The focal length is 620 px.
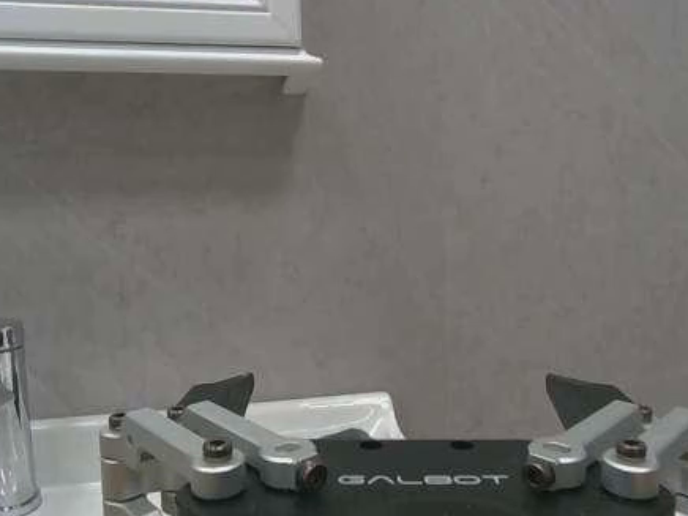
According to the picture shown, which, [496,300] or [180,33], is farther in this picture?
[496,300]

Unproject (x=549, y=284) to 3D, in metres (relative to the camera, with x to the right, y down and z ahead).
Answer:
(0.265, 0.035, 0.781)

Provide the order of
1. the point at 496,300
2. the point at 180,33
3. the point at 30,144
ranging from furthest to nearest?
the point at 496,300
the point at 30,144
the point at 180,33

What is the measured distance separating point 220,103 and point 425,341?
373mm

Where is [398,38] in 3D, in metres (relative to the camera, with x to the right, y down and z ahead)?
(0.065, -0.264, 0.730)

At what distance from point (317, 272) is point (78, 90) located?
331 millimetres

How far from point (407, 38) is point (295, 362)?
0.410m

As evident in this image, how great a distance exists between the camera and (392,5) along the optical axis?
726 millimetres

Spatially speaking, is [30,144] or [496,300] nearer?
[30,144]

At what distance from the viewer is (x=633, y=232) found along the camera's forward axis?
2.613 feet

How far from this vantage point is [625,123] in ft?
2.581

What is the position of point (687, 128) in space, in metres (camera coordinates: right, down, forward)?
(0.464, -0.175, 0.802)

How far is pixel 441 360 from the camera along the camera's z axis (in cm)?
76.3

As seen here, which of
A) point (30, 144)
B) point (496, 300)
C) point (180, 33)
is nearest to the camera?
point (180, 33)

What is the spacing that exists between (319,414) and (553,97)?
48.8 cm

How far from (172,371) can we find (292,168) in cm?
27.0

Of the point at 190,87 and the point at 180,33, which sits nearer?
the point at 180,33

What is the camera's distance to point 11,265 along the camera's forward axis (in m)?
0.671

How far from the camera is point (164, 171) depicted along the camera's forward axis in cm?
69.3

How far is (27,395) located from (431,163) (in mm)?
505

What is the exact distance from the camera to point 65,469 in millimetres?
664

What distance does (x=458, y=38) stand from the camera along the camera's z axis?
2.436 ft

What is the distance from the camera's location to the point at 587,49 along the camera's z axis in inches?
30.40
